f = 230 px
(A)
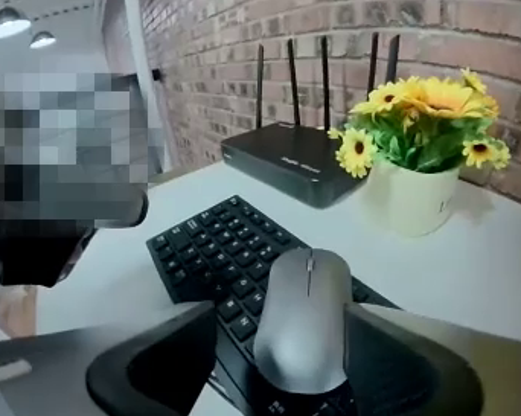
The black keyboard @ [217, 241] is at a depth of 9.2 inches.
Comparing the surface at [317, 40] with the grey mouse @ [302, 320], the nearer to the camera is the grey mouse @ [302, 320].
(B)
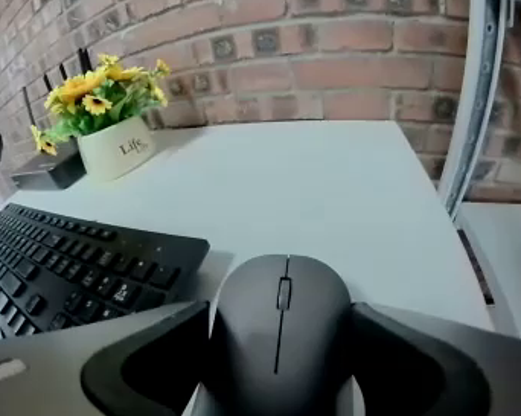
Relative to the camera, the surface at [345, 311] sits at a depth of 3.4 inches.
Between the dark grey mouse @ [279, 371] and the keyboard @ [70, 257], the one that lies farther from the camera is the keyboard.
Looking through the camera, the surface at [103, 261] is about 6.0 inches away.
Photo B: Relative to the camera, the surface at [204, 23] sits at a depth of 13.2 inches.
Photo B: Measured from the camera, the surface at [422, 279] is 5.2 inches away.
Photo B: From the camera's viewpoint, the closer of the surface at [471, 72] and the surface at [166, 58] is the surface at [471, 72].
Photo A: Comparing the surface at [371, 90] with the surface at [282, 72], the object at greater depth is the surface at [282, 72].
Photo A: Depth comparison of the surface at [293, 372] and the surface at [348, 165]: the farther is the surface at [348, 165].
